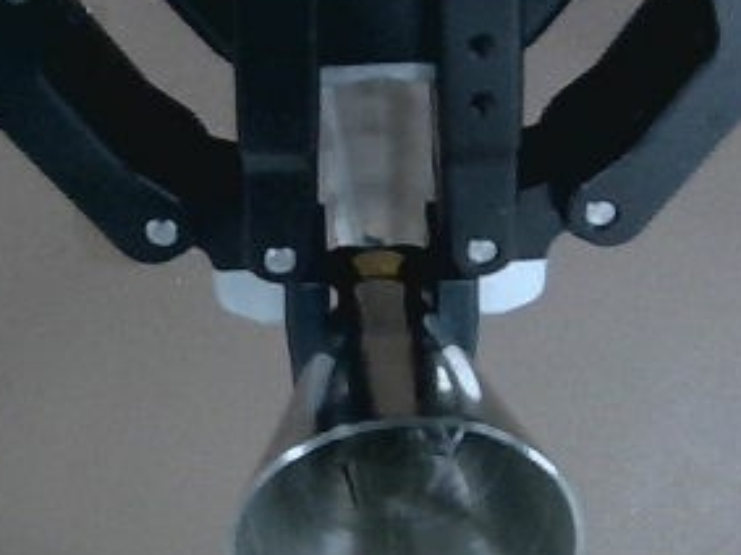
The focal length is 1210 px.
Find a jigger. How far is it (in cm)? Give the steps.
Location: (404, 535)
Edges: (282, 425), (573, 550)
Size in the image = √((573 − 282)² + (550 − 425)²) = 317 px
True size ≈ 4.3 cm
Distance from the camera = focal length × true size ÷ size in the image = 1210 × 4.3 ÷ 317 = 16.4 cm
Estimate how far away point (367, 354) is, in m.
0.168
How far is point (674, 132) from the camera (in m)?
0.165
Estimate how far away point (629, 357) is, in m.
0.420
